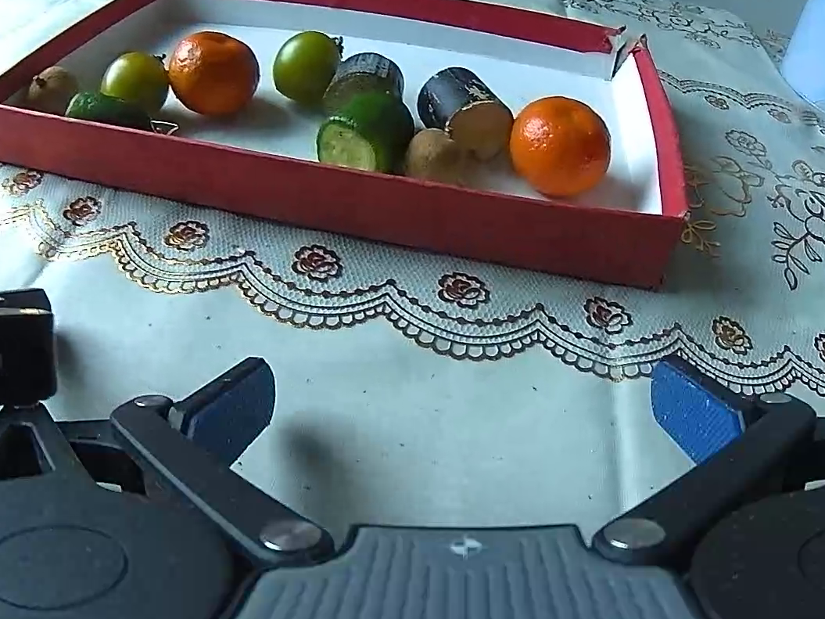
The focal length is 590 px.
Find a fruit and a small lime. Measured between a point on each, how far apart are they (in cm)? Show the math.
Fruit: at (557, 145), depth: about 23.3 cm
Small lime: at (306, 63), depth: about 26.5 cm
Difference across the image: about 12.1 cm
Depth difference = 26.5 - 23.3 = 3.2 cm
Distance = sqrt(difference across the image^2 + depth difference^2) = sqrt(12.1^2 + 3.2^2) = 12.5 cm
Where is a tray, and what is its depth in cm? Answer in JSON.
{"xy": [249, 163], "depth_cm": 19.4}
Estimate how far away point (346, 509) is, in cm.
13.6
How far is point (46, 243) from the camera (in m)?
0.186
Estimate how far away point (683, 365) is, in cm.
12.3
